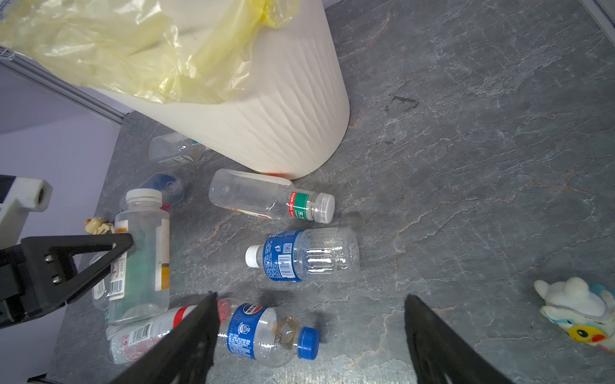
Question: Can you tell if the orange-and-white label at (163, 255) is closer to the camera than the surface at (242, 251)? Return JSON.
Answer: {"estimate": true}

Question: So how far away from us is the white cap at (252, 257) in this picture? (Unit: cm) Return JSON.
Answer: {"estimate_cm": 31.4}

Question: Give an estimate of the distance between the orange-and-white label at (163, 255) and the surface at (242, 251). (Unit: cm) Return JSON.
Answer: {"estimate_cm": 12.6}

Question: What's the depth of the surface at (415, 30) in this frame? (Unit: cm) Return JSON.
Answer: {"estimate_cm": 37.1}

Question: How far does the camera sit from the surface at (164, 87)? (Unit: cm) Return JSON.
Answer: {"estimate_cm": 15.1}

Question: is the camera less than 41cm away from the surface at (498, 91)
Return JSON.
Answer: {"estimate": true}

